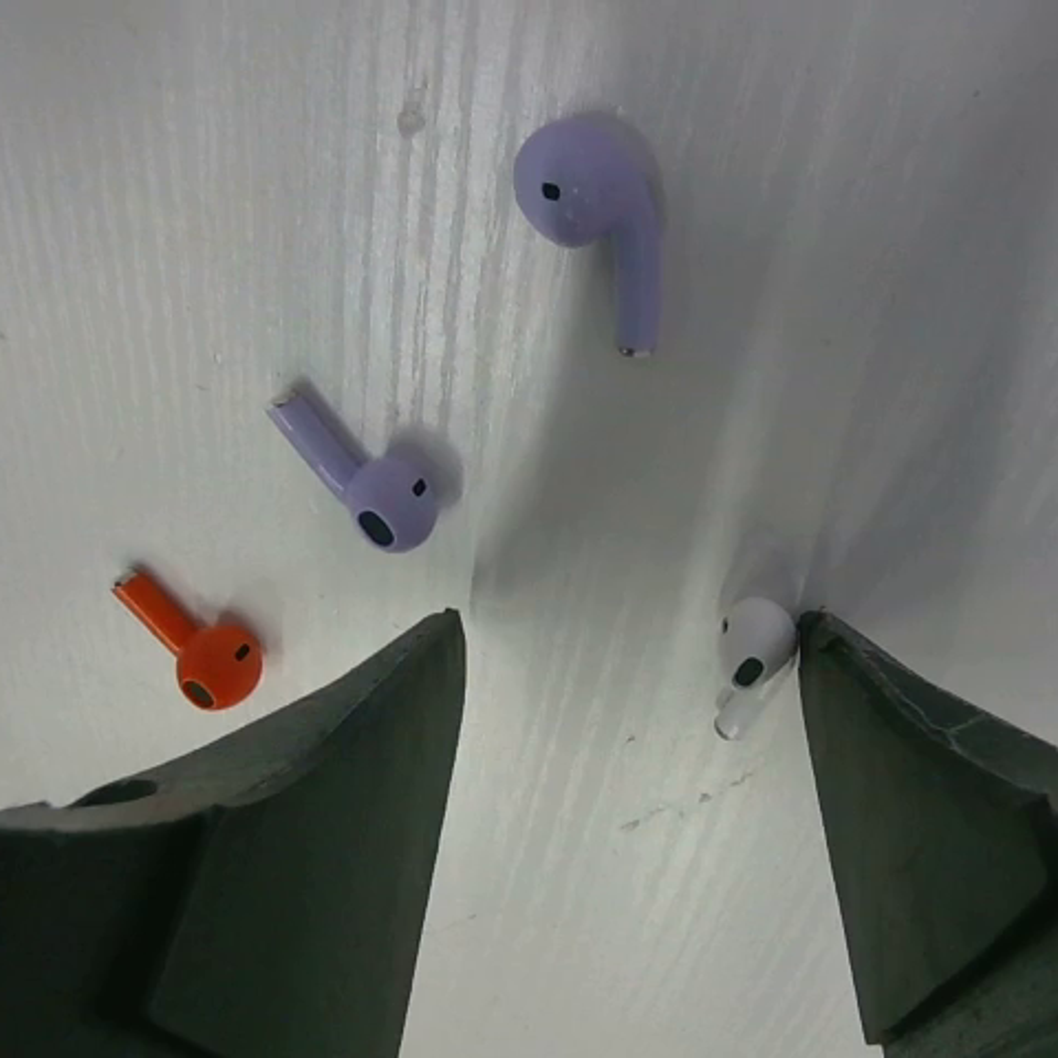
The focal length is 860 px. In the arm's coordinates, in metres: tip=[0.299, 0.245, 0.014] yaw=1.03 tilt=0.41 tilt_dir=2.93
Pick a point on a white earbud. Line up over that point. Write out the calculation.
White earbud: pixel (750, 662)
Going straight down, the gripper lands at: (634, 613)
Offset right in the picture ~ 0.021 m
Offset up in the picture ~ -0.005 m
Picture right, in the arm's axes = (cos(yaw), sin(yaw)) = (cos(1.03), sin(1.03)) = (0.515, 0.857)
Picture up, in the arm's axes = (-sin(yaw), cos(yaw)) = (-0.857, 0.515)
Move = offset right * picture right + offset up * picture up = 0.021 * (0.515, 0.857) + (-0.005) * (-0.857, 0.515) = (0.015, 0.015) m
Goal = tip + move = (0.299, 0.245) + (0.015, 0.015) = (0.314, 0.260) m
Distance to move = sqrt(0.015**2 + 0.015**2) = 0.021 m
Lined up to begin with (within 0.02 m)? 0.021 >= 0.02, so no
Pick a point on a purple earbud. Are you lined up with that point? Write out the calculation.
Purple earbud: pixel (591, 210)
Going straight down, the gripper lands at: (634, 613)
Offset right in the picture ~ -0.004 m
Offset up in the picture ~ 0.070 m
Picture right, in the arm's axes = (cos(yaw), sin(yaw)) = (cos(1.03), sin(1.03)) = (0.515, 0.857)
Picture up, in the arm's axes = (-sin(yaw), cos(yaw)) = (-0.857, 0.515)
Move = offset right * picture right + offset up * picture up = -0.004 * (0.515, 0.857) + 0.070 * (-0.857, 0.515) = (-0.062, 0.033) m
Goal = tip + move = (0.299, 0.245) + (-0.062, 0.033) = (0.237, 0.278) m
Distance to move = sqrt((-0.062)**2 + 0.033**2) = 0.070 m
Lined up (within 0.02 m)? 0.070 >= 0.02, so no
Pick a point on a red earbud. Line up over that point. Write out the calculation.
Red earbud: pixel (195, 644)
Going straight down, the gripper lands at: (634, 613)
Offset right in the picture ~ -0.082 m
Offset up in the picture ~ -0.009 m
Picture right, in the arm's axes = (cos(yaw), sin(yaw)) = (cos(1.03), sin(1.03)) = (0.515, 0.857)
Picture up, in the arm's axes = (-sin(yaw), cos(yaw)) = (-0.857, 0.515)
Move = offset right * picture right + offset up * picture up = -0.082 * (0.515, 0.857) + (-0.009) * (-0.857, 0.515) = (-0.035, -0.075) m
Goal = tip + move = (0.299, 0.245) + (-0.035, -0.075) = (0.264, 0.170) m
Distance to move = sqrt((-0.035)**2 + (-0.075)**2) = 0.083 m
Lined up to begin with (within 0.02 m)? 0.083 >= 0.02, so no
